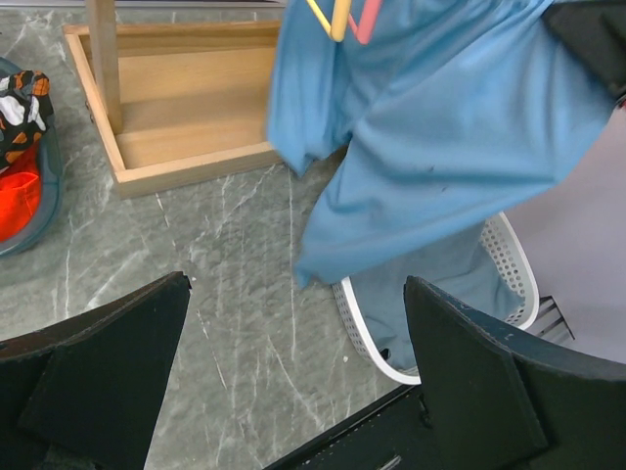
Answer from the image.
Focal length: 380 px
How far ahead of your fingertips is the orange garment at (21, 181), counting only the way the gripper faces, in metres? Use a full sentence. Counting only the direction the gripper points, the orange garment at (21, 181) is ahead of the jaw tips by 0.214 metres.
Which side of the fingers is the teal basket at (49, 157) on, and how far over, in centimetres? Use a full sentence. Seen from the wrist camera, the teal basket at (49, 157) is offset from the fingertips by 28.5 centimetres to the left.
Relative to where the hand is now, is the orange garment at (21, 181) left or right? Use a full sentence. For alignment with the orange garment at (21, 181), the direction of travel is left.
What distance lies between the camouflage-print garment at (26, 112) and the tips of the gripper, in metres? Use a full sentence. Right now, the camouflage-print garment at (26, 112) is 0.404 metres from the gripper tips.
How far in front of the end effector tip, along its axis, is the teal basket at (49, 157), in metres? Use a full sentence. In the gripper's forward direction, the gap from the tips to the teal basket at (49, 157) measures 0.247 metres.
